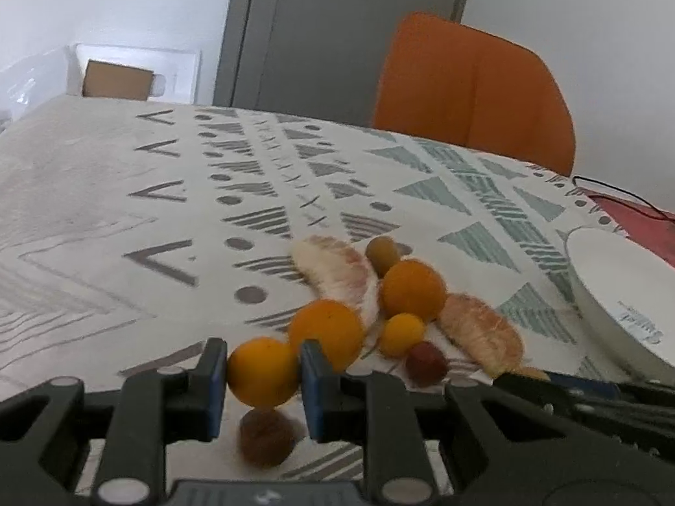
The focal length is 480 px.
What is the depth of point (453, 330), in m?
0.282
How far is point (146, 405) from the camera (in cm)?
8.6
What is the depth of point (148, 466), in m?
0.066
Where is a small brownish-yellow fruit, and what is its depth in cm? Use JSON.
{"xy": [406, 328], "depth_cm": 25.6}
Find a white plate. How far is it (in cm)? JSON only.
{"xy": [647, 313], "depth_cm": 34.2}
